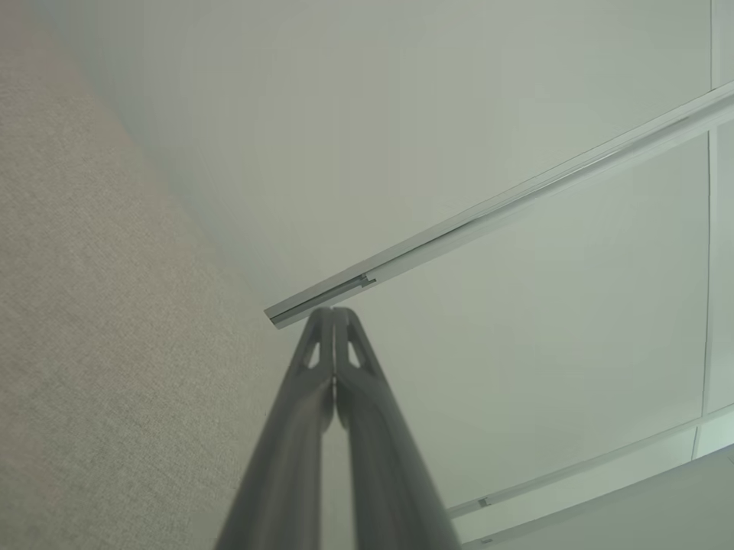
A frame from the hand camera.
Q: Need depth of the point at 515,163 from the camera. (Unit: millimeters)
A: Depth: 758 mm.
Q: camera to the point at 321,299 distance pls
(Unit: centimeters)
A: Approximately 83.0 cm.
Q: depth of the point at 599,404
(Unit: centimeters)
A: 109.8 cm, roughly.
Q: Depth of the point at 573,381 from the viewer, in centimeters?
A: The point at 573,381 sits about 104.6 cm away.
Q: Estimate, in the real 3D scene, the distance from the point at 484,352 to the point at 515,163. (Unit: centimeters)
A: Best guess: 46.4 cm.
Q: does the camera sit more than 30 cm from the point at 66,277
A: no
